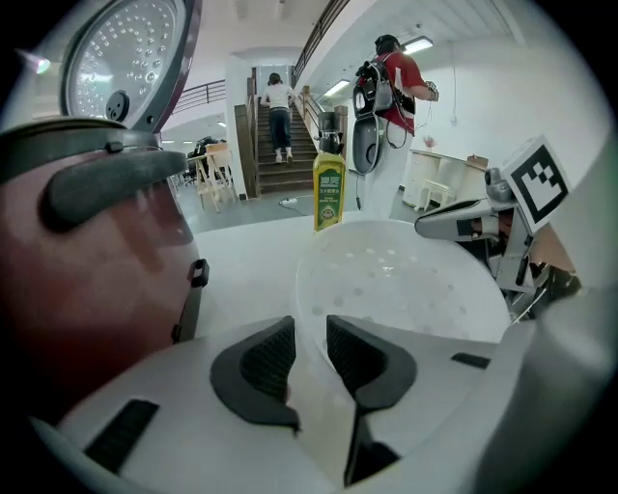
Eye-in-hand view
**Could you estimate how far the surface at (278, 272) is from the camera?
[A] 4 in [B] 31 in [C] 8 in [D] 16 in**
C

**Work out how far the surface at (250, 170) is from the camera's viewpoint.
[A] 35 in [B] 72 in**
B

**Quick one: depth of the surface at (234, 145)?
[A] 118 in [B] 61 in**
B

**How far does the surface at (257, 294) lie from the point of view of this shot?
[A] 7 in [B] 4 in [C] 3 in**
A

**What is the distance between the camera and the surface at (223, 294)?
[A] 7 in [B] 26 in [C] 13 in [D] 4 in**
A

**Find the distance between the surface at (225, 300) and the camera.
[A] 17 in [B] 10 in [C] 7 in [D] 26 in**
C

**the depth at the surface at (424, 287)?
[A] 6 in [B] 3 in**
A

